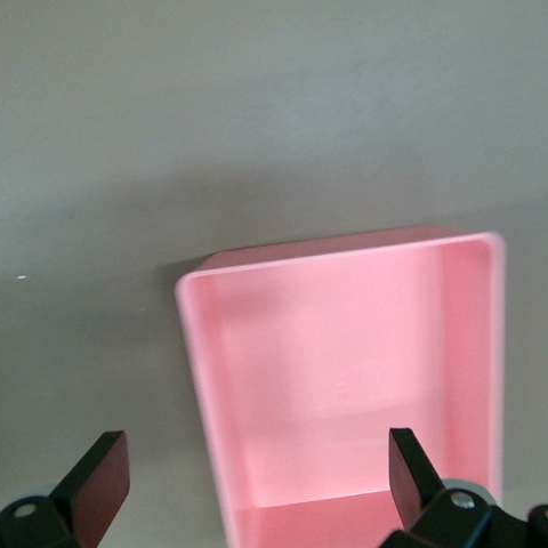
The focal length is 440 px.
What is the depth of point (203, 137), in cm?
38.7
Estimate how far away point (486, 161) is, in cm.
40.4
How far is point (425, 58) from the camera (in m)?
0.378
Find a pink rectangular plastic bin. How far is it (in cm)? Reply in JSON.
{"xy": [329, 341], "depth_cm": 44.7}
